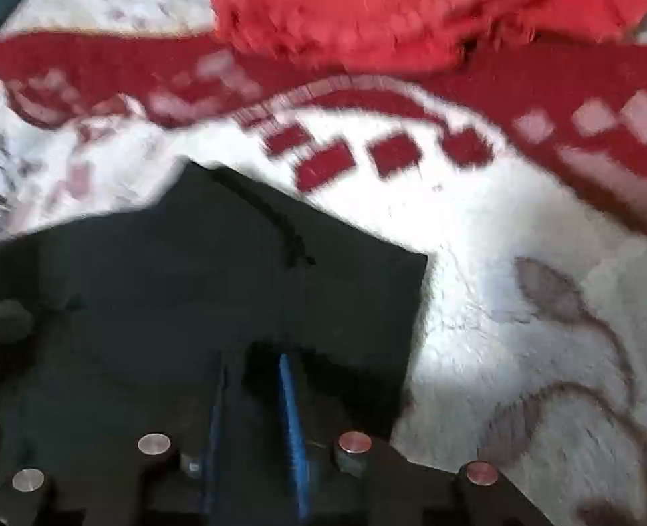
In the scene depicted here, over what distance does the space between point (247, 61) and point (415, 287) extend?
197mm

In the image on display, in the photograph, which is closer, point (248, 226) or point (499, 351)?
point (499, 351)

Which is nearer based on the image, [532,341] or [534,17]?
[532,341]

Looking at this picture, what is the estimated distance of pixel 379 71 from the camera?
19.1 centimetres

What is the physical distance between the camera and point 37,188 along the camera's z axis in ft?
1.026

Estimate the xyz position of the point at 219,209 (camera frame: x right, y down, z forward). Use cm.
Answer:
(-4.2, -2.2, 16.3)

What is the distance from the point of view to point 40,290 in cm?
19.1

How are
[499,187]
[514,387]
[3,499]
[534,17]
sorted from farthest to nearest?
[534,17] > [499,187] > [514,387] > [3,499]

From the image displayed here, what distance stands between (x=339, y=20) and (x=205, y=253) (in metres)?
0.156

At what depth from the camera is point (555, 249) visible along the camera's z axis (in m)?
0.126

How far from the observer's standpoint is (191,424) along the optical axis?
0.076m

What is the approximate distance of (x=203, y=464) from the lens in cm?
6.6

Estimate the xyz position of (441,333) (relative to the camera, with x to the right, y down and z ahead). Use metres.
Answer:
(0.039, 0.023, 0.130)

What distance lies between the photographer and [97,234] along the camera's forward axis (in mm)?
189

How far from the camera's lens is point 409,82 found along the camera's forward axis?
0.591 feet

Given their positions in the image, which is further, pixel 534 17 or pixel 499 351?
pixel 534 17

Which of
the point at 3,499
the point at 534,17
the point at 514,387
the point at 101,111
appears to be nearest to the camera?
the point at 3,499

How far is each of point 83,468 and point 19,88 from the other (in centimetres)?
47.4

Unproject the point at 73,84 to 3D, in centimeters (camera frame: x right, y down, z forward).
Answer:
(-26.2, -19.7, 35.6)

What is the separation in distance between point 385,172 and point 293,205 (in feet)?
0.132

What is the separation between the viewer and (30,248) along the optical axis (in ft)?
0.693

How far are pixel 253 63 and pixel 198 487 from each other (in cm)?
24.7

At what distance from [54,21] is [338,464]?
2.017ft
